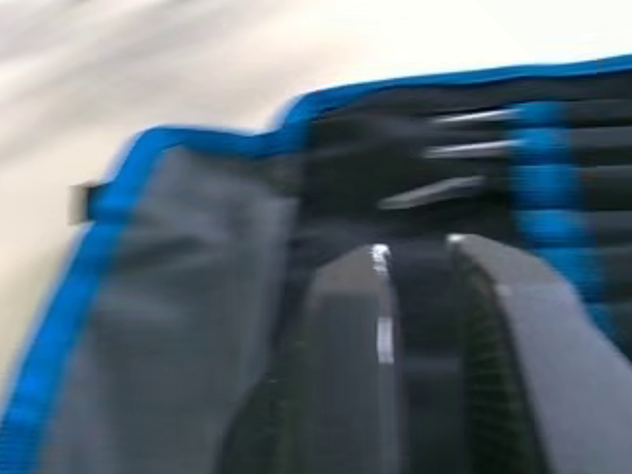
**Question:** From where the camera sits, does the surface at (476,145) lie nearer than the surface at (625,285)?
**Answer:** No

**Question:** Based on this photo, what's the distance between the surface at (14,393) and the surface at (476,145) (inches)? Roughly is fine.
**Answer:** About 5 in

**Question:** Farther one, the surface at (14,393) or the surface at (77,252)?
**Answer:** The surface at (77,252)

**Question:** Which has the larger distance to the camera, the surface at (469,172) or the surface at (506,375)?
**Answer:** The surface at (469,172)

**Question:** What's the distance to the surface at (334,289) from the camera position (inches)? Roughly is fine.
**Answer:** About 3 in

